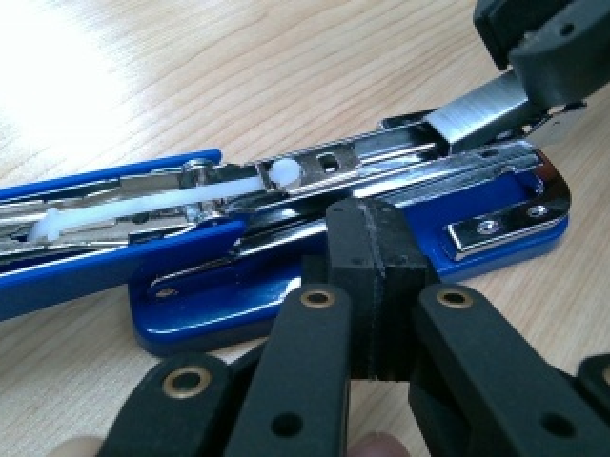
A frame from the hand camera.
depth to the surface at (370,292) (centimetres): 6.5
the surface at (534,59) distance from lens (centimetres): 9.3
the surface at (387,105) depth (centimetres): 16.8
viewer distance to the surface at (448,69) (centimetres): 18.4
viewer distance to the surface at (20,71) (centimetres): 16.8
camera-to-surface at (121,398) distance (centimetres): 10.1
the surface at (567,158) depth (from camera) (centimetres): 15.6
